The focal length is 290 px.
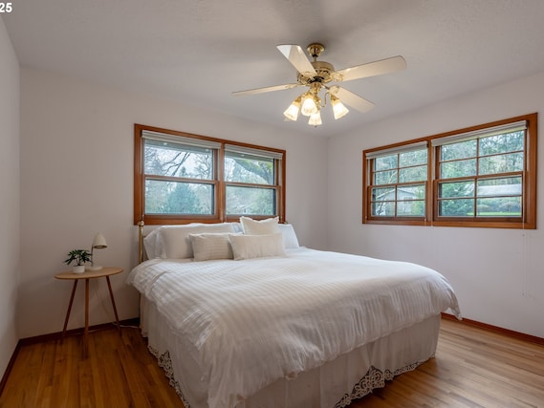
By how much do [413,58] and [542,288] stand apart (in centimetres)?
238

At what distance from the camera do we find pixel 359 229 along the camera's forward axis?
4.31 meters

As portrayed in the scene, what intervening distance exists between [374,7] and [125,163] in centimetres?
268

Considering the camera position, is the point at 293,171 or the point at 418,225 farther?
the point at 293,171

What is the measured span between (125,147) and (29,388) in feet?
7.13

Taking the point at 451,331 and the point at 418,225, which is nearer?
the point at 451,331

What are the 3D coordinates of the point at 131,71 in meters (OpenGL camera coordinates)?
(-1.29, 1.22, -2.68)

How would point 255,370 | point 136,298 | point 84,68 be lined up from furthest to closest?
point 136,298 > point 84,68 > point 255,370

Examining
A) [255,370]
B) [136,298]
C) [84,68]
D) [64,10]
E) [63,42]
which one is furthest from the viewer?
[136,298]

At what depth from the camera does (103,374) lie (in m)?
2.10

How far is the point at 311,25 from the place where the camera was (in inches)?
77.5

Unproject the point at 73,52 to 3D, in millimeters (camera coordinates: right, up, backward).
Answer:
(-1616, 1237, -2376)

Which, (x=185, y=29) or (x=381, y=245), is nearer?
(x=185, y=29)

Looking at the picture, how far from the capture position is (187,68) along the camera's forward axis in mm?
2612

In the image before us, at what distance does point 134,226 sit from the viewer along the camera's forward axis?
3.14 m

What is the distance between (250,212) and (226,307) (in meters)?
2.66

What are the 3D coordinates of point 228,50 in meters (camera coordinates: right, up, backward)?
(-0.35, 1.22, -2.30)

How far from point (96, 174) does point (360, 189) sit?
3382 mm

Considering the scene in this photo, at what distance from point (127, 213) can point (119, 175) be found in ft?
1.35

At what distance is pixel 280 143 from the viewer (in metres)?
4.33

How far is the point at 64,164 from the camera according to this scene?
9.16 ft

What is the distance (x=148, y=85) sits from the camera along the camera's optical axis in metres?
2.98

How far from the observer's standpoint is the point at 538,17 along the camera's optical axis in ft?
6.16
